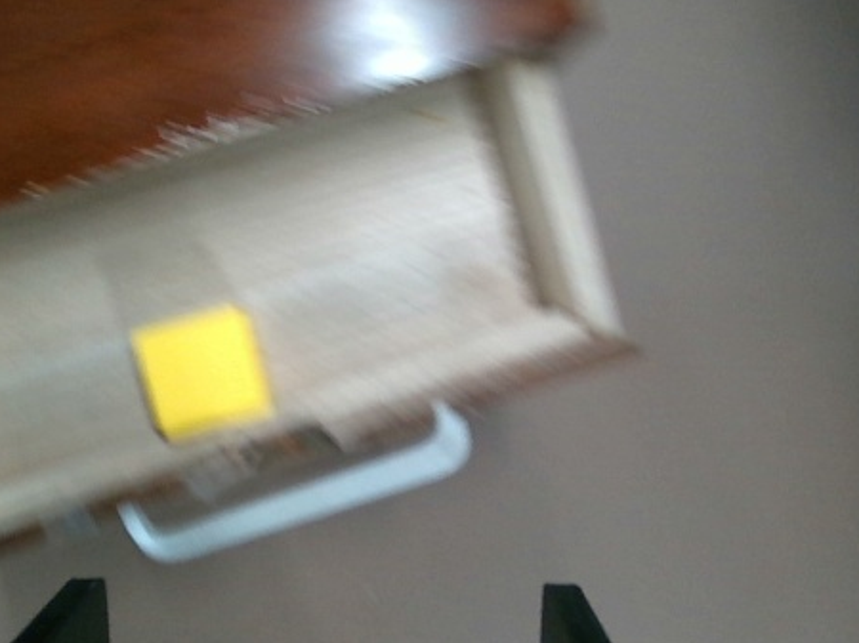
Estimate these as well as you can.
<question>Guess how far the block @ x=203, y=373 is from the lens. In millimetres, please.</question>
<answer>350 millimetres or so.</answer>
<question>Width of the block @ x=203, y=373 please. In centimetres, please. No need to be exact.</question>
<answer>Probably around 6 centimetres.</answer>
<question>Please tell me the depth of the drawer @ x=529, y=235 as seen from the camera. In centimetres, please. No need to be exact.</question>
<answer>38 centimetres from the camera.</answer>
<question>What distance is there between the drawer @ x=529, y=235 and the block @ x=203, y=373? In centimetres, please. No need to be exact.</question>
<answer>Straight line: 18 centimetres.</answer>
